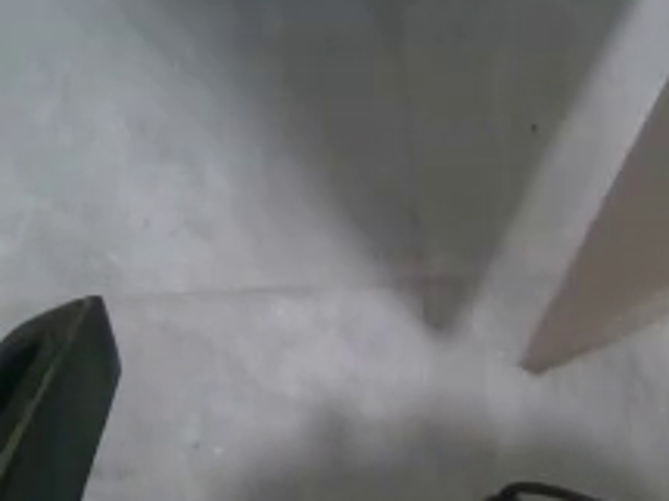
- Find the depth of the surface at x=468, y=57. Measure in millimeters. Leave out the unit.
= 867
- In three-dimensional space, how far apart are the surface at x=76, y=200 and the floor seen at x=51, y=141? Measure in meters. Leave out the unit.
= 0.049
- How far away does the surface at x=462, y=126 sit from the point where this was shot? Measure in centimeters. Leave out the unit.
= 85.1
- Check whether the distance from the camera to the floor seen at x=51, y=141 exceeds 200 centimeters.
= nope
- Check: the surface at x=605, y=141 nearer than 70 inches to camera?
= yep
